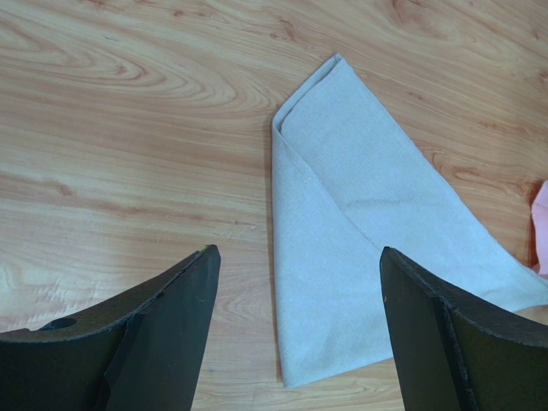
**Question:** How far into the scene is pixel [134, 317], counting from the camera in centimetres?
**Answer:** 8.1 cm

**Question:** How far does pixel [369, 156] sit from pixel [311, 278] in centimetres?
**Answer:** 15.6 cm

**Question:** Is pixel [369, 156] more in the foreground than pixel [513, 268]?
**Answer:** yes

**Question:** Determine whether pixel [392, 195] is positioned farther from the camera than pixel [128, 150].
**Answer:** yes

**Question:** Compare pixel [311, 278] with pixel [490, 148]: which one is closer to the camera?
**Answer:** pixel [311, 278]

